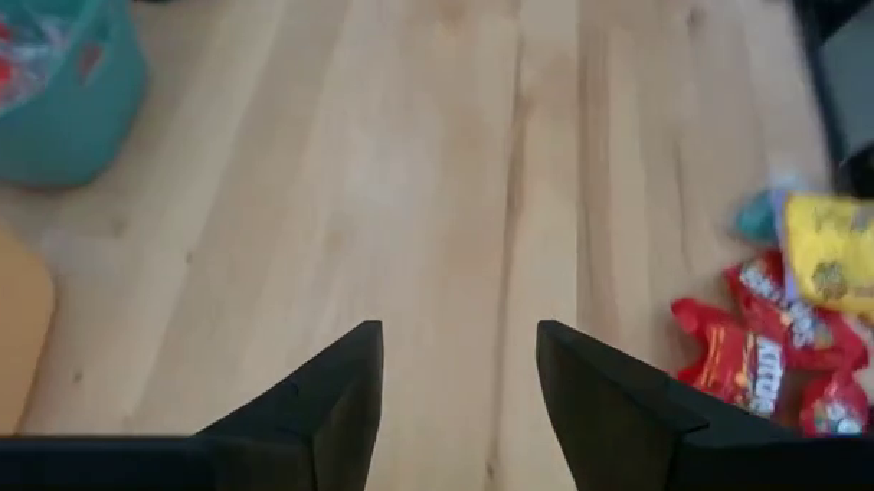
Question: Working up from the photo's lower edge, would the yellow packet near (827, 229) be met later than the red candy packet near (814, 333)?
Answer: yes

Question: Which direction, left or right, do you sweep the yellow packet near (827, 229) to get it farther from the gripper, as the camera sees it?
Answer: right

